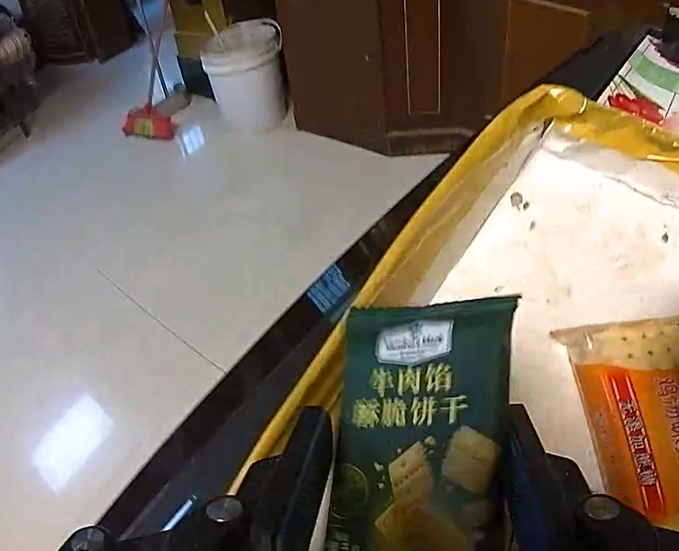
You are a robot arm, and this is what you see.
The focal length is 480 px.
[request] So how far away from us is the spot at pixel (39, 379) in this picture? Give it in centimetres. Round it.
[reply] 117 cm
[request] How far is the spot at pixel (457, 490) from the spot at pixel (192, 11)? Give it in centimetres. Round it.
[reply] 217 cm
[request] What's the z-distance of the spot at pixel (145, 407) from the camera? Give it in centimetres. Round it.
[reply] 108 cm
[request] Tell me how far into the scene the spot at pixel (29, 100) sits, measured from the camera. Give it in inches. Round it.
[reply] 103 in
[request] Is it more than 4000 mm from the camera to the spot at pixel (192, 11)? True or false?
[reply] false
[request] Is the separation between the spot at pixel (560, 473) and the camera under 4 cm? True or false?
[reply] false
